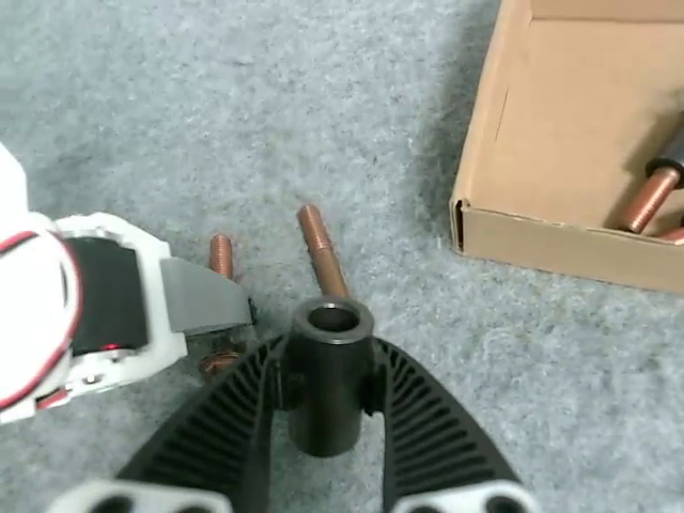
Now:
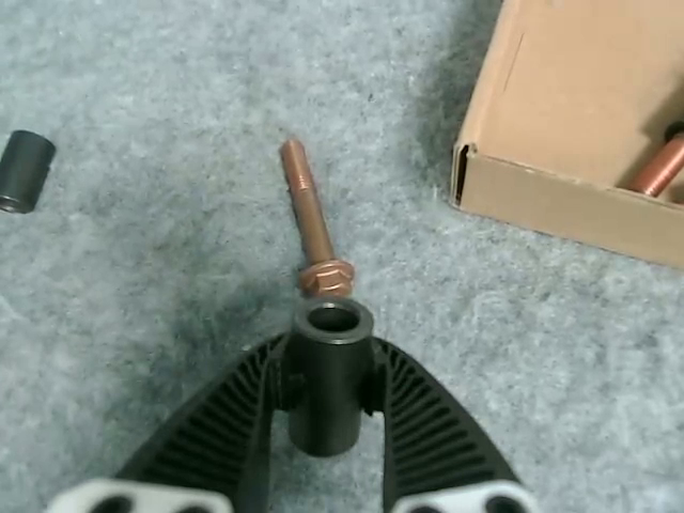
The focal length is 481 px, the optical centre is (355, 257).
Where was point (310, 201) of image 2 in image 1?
[328, 259]
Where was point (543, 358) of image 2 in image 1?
[552, 387]
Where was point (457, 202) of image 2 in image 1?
[460, 249]
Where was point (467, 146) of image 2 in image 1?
[460, 201]
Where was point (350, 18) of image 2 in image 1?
[351, 91]
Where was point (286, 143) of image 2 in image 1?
[303, 208]
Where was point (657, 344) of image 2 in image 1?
[659, 367]
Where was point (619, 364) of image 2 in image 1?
[624, 388]
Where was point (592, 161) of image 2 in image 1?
[582, 201]
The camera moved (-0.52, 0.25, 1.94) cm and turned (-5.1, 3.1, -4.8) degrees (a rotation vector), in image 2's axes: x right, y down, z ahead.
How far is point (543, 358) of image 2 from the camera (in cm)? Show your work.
Match in image 1: (552, 387)
Lens distortion: small
Corrected for the turn = (552, 387) rotated by (5.1, -3.1, 4.8) degrees = (509, 354)
Shift in x = 509 - 543 = -34 px
Pixels from centre = 509 - 355 = 154 px
Depth = (focal length × move right - pixels from centre × move ahead) / shift = (481 × (-0.52) - 154 × 1.94) / (-34) = (-250.12 - 298.76) / (-34) = -548.88 / (-34) = 16.1 cm
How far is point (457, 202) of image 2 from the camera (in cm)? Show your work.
Match in image 1: (460, 249)
Lens distortion: small
Corrected for the turn = (460, 249) rotated by (5.1, -3.1, 4.8) degrees = (436, 214)
Shift in x = 436 - 457 = -21 px
Pixels from centre = 436 - 355 = 81 px
Depth = (focal length × move right - pixels from centre × move ahead) / shift = (481 × (-0.52) - 81 × 1.94) / (-21) = (-250.12 - 157.14) / (-21) = -407.26 / (-21) = 19.4 cm
